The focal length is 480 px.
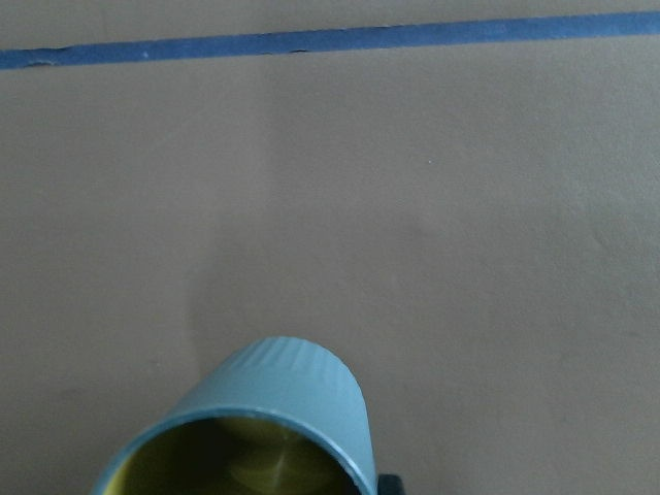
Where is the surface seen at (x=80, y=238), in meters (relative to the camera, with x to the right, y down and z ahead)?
(-0.127, -0.004, 0.242)

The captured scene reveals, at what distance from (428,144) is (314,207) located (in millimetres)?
62

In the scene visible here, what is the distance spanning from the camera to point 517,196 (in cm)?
22.0

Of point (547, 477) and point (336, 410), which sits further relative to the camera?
point (547, 477)

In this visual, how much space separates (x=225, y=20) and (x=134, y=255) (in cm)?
12.4

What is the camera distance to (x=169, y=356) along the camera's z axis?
9.39 inches

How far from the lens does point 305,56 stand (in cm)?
22.9

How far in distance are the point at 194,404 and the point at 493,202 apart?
156 mm

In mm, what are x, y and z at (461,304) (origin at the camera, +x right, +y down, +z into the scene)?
(61, 28, 224)

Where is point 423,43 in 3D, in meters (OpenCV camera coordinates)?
(0.043, -0.095, 0.223)

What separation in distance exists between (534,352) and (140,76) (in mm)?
232

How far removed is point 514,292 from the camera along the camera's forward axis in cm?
22.1

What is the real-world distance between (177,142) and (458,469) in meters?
0.208

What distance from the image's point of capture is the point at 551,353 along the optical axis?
220 millimetres

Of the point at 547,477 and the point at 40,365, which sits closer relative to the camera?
the point at 547,477

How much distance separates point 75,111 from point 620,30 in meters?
0.263

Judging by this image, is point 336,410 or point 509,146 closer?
point 336,410

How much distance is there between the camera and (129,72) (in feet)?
0.778

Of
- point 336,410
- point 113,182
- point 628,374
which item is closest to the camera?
point 336,410

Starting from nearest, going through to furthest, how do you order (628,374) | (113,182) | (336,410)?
(336,410) < (628,374) < (113,182)

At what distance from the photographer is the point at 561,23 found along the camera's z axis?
0.217m

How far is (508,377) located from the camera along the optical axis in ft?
0.730

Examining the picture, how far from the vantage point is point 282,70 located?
0.230 meters
